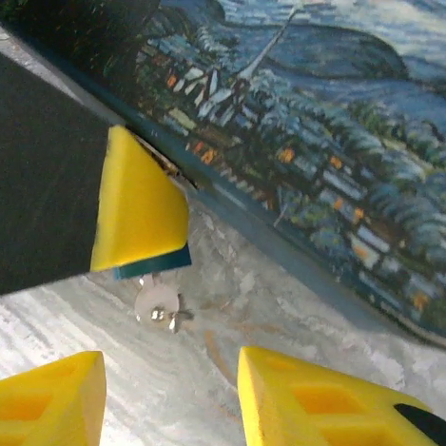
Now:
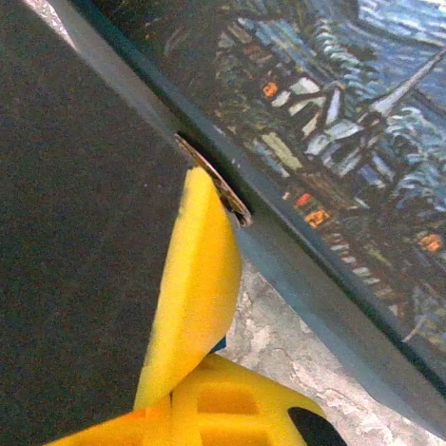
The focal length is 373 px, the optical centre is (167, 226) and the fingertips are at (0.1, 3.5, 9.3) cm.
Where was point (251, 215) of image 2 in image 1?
[182, 171]
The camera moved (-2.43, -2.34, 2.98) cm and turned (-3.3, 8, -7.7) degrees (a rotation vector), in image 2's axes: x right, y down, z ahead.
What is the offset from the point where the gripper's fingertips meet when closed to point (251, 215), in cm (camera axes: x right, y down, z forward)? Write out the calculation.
Match in image 1: (182, 171)
Lens distortion: small
Corrected for the turn = (182, 171) rotated by (3.3, -8, 7.7) degrees = (139, 148)
Disparity in x = 139 − 251 = -112 px
Pixels from centre = 139 − 167 = -28 px
Depth = (focal length × move right − pixels from centre × move ahead) ÷ disparity = (373 × (-2.43) − (-28) × 2.98) ÷ (-112) = (-906.39 − (-83.44)) ÷ (-112) = -822.95 ÷ (-112) = 7.3 cm
Right of the camera = (x − centre x) × depth ÷ focal length = (251 − 167) × 7.3 ÷ 373 = 1.6 cm
Down from the camera = (y − centre y) × depth ÷ focal length = (215 − 226) × 7.3 ÷ 373 = -0.2 cm
Offset = (right, down, depth) − fingertips = (1.6, -0.2, 7.3) − (0.1, 3.5, 9.3) = (1.5, -3.7, -2.0) cm
If I closed now, would that point be between the fingertips? no
